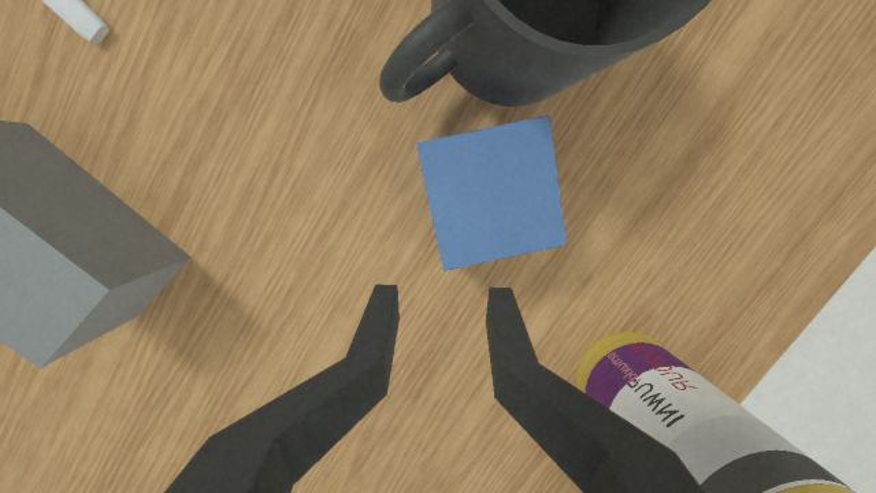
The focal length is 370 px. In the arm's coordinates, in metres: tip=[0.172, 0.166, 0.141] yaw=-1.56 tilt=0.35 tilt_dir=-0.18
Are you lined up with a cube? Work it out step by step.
Cube: at (493, 192)
Going straight down, the gripper lands at: (430, 226)
Error right in the picture: about 0.025 m
Error up in the picture: about 0.024 m
Picture right, in the arm's axes = (cos(yaw), sin(yaw)) = (cos(-1.56), sin(-1.56)) = (0.011, -1.000)
Picture up, in the arm's axes = (-sin(yaw), cos(yaw)) = (1.000, 0.011)
Move = error right * picture right + error up * picture up = 0.025 * (0.011, -1.000) + 0.024 * (1.000, 0.011) = (0.024, -0.025) m
New position = tip + move = (0.172, 0.166) + (0.024, -0.025) = (0.196, 0.141) m
Length of the move = sqrt(0.024^2 + (-0.025)^2) = 0.035 m
Lined up (within 0.02 m)? 0.035 >= 0.02, so no
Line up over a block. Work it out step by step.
Block: at (69, 251)
Going straight down, the gripper lands at: (430, 226)
Error right in the picture: about -0.152 m
Error up in the picture: about -0.003 m
Picture right, in the arm's axes = (cos(yaw), sin(yaw)) = (cos(-1.56), sin(-1.56)) = (0.011, -1.000)
Picture up, in the arm's axes = (-sin(yaw), cos(yaw)) = (1.000, 0.011)
Move = error right * picture right + error up * picture up = -0.152 * (0.011, -1.000) + (-0.003) * (1.000, 0.011) = (-0.005, 0.152) m
New position = tip + move = (0.172, 0.166) + (-0.005, 0.152) = (0.167, 0.318) m
Length of the move = sqrt((-0.005)^2 + 0.152^2) = 0.152 m
Lined up before moving (within 0.02 m)? 0.152 >= 0.02, so no
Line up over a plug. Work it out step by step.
Plug: at (80, 18)
Going straight down, the gripper lands at: (430, 226)
Error right in the picture: about -0.169 m
Error up in the picture: about 0.101 m
Picture right, in the arm's axes = (cos(yaw), sin(yaw)) = (cos(-1.56), sin(-1.56)) = (0.011, -1.000)
Picture up, in the arm's axes = (-sin(yaw), cos(yaw)) = (1.000, 0.011)
Move = error right * picture right + error up * picture up = -0.169 * (0.011, -1.000) + 0.101 * (1.000, 0.011) = (0.099, 0.170) m
New position = tip + move = (0.172, 0.166) + (0.099, 0.170) = (0.271, 0.336) m
Length of the move = sqrt(0.099^2 + 0.170^2) = 0.197 m
Lined up before moving (within 0.02 m)? 0.197 >= 0.02, so no
